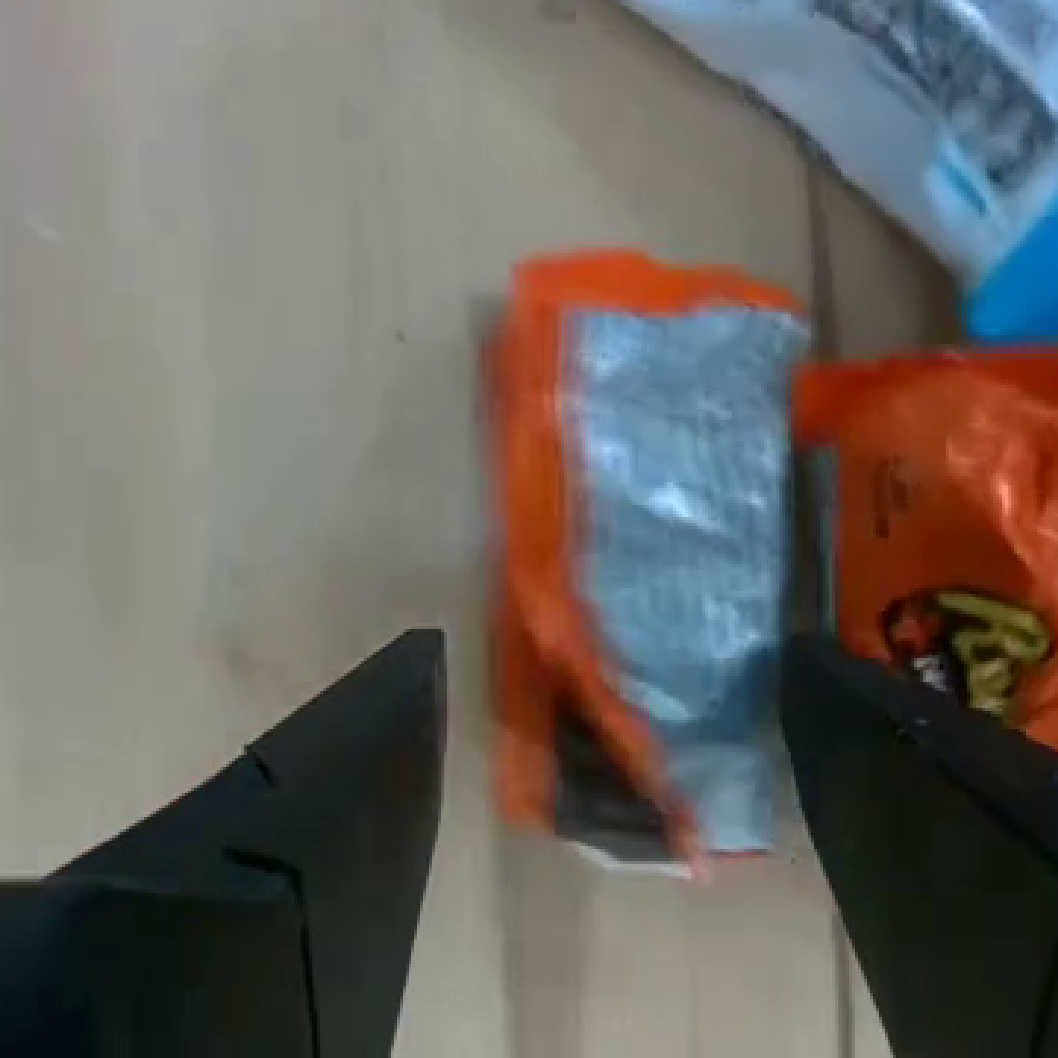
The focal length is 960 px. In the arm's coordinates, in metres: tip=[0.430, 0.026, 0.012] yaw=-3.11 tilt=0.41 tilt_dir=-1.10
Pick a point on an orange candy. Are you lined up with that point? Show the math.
Orange candy: pixel (630, 556)
Spot straight below the gripper: (645, 687)
Gap right in the image ≈ -0.002 m
Gap up in the image ≈ 0.015 m
Image right, in the arm's axes = (cos(yaw), sin(yaw)) = (cos(-3.11), sin(-3.11)) = (-1.000, -0.032)
Image up, in the arm's axes = (-sin(yaw), cos(yaw)) = (0.032, -1.000)
Move = gap right × image right + gap up × image up = -0.002 × (-1.000, -0.032) + 0.015 × (0.032, -1.000) = (0.002, -0.015) m
Target = tip + move = (0.430, 0.026) + (0.002, -0.015) = (0.432, 0.011) m
Distance to move = √(0.002² + (-0.015)²) = 0.015 m
Lined up (within 0.02 m)? 0.015 < 0.02, so yes
